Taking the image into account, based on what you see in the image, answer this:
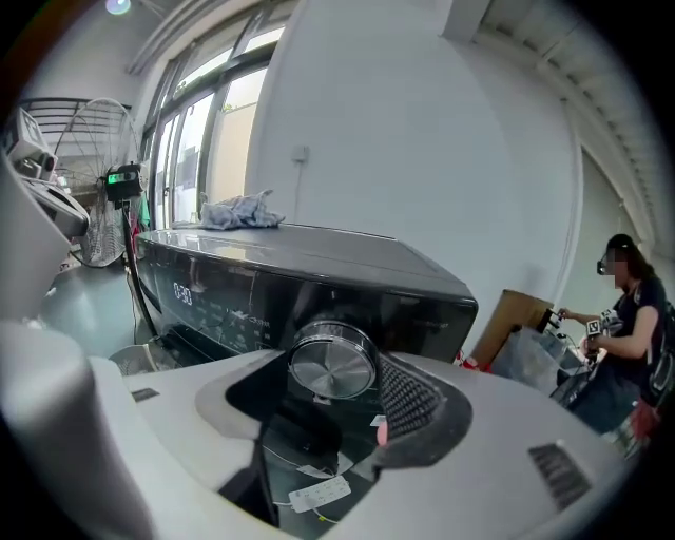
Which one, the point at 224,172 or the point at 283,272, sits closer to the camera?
the point at 283,272

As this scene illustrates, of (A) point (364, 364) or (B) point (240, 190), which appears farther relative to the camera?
(B) point (240, 190)

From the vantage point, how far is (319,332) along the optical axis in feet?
0.349

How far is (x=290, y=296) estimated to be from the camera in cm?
10.8

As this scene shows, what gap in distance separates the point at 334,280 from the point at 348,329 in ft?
0.112

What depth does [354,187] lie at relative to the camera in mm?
743

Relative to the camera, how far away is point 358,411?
0.416ft

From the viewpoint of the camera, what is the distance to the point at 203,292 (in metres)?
0.124

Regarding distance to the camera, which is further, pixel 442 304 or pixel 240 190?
pixel 240 190

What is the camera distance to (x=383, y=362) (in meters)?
0.099

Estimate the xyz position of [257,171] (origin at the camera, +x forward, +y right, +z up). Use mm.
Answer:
(810, -464, 602)

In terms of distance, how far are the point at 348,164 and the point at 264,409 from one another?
903 millimetres

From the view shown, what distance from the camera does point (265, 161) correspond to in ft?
2.579

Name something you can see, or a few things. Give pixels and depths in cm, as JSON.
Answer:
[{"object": "silver round dial", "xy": [333, 365], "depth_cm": 10.3}]

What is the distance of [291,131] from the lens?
0.707m

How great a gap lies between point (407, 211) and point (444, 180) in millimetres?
250

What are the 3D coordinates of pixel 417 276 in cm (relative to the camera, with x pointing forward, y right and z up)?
(13.4, 7.4, -0.5)

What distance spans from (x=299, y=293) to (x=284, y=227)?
1.244 feet
